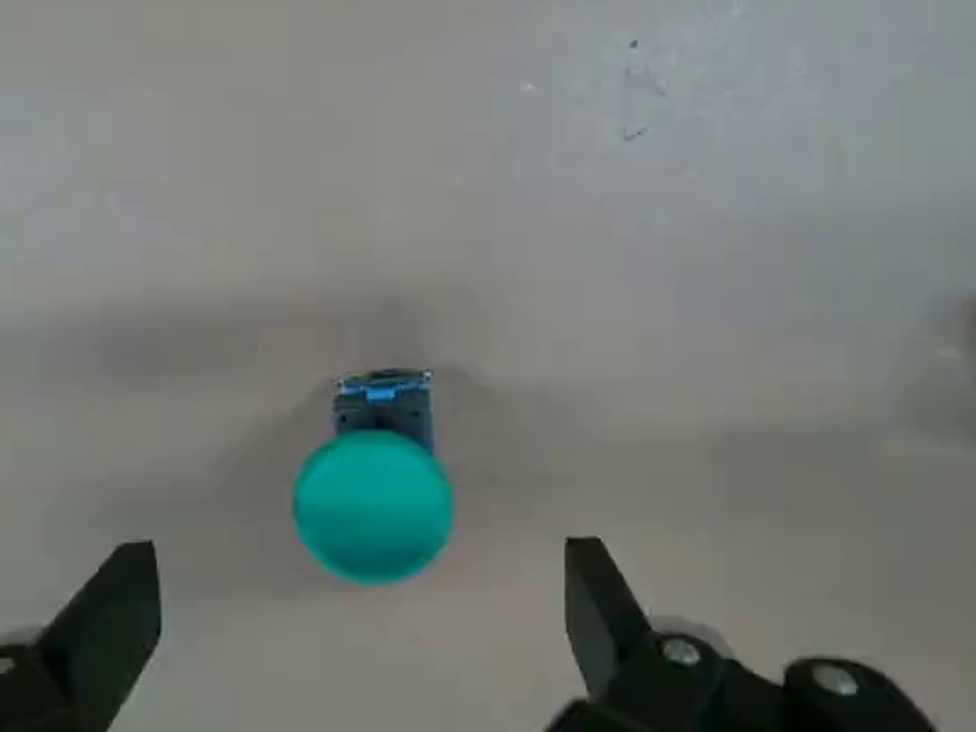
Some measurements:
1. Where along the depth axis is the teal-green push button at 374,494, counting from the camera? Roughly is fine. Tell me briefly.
Close to 17 centimetres.
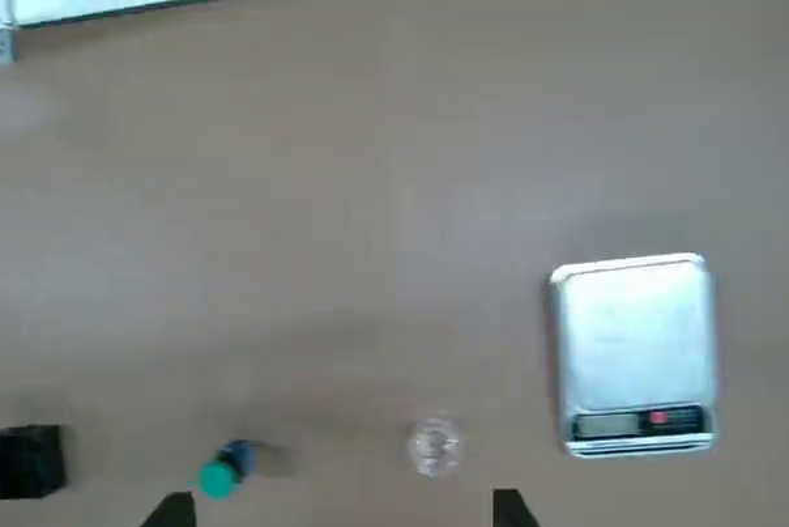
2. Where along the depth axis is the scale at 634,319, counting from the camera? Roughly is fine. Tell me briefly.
Close to 50 centimetres.
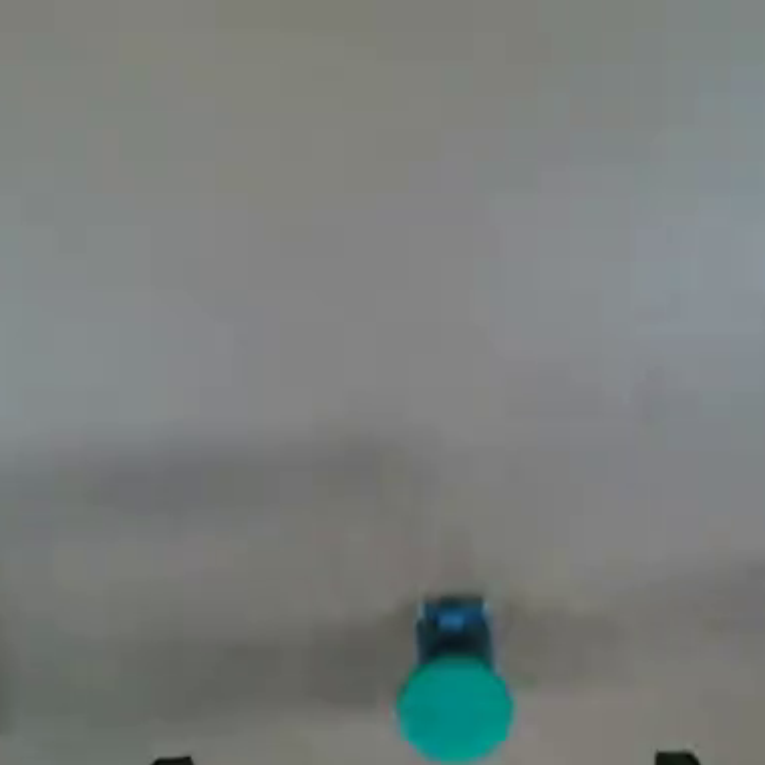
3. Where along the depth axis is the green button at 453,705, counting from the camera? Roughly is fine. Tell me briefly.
Close to 26 centimetres.
